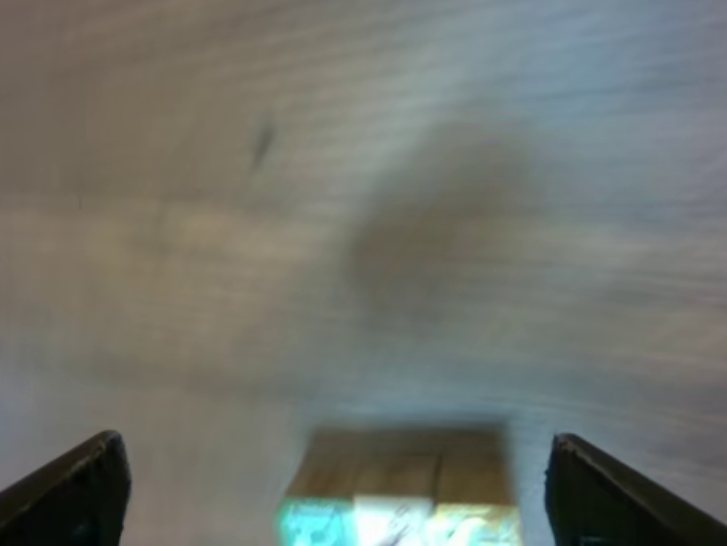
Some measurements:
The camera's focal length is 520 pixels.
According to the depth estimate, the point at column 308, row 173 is 20.5 centimeters from the camera.
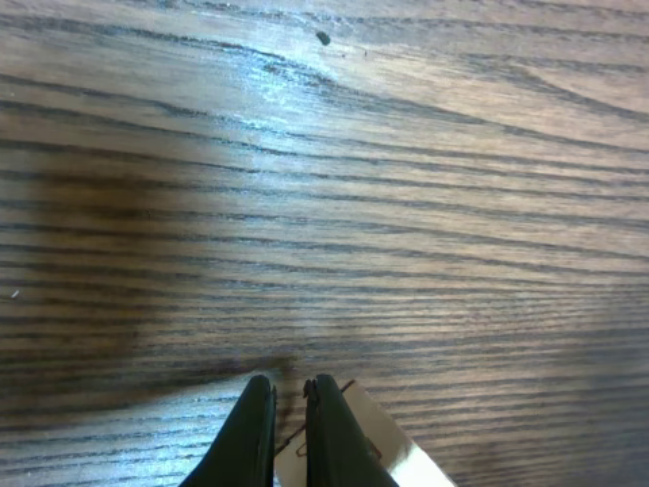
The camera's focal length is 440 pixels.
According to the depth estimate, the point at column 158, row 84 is 8.8 centimeters from the camera.
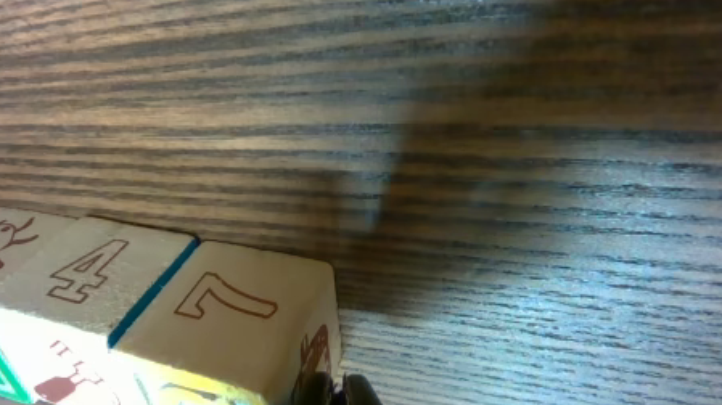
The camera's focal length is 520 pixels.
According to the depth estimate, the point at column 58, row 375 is 9.3 centimeters from the camera.
